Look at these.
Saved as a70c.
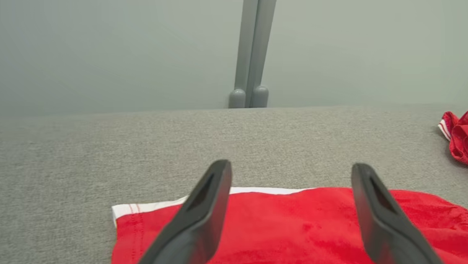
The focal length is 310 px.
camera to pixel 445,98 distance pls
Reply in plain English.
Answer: In camera coordinates, pixel 445,98 has a depth of 0.842 m.
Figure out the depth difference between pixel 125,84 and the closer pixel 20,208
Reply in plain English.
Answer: The extra depth of pixel 125,84 over pixel 20,208 is 0.388 m.
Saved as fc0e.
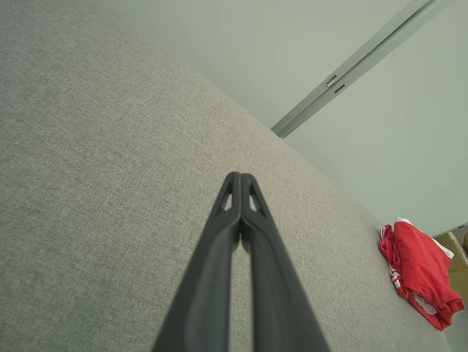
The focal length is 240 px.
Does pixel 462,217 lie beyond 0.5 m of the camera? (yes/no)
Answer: Yes
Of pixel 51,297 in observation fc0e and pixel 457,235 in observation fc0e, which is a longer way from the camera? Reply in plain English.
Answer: Of the pair pixel 51,297 in observation fc0e and pixel 457,235 in observation fc0e, the one farther out is pixel 457,235 in observation fc0e.
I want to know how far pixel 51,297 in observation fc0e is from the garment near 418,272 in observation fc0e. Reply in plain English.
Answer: The vector from pixel 51,297 in observation fc0e to the garment near 418,272 in observation fc0e has a length of 0.503 m.
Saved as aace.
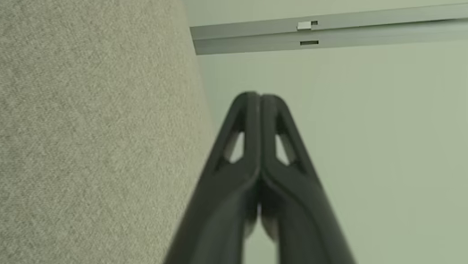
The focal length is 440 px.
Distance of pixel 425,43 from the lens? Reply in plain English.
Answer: The estimated depth of pixel 425,43 from the camera is 0.709 m.
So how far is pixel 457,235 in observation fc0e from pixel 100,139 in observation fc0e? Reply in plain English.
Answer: Pixel 457,235 in observation fc0e and pixel 100,139 in observation fc0e sit about 1.558 m from each other.
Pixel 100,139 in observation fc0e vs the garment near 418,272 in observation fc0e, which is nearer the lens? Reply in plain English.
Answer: Of pixel 100,139 in observation fc0e and the garment near 418,272 in observation fc0e, the camera is closer to pixel 100,139 in observation fc0e.
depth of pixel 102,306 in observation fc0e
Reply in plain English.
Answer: Measured from the camera, pixel 102,306 in observation fc0e is 0.141 m away.
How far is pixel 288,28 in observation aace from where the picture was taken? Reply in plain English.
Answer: The estimated depth of pixel 288,28 in observation aace from the camera is 0.738 m.
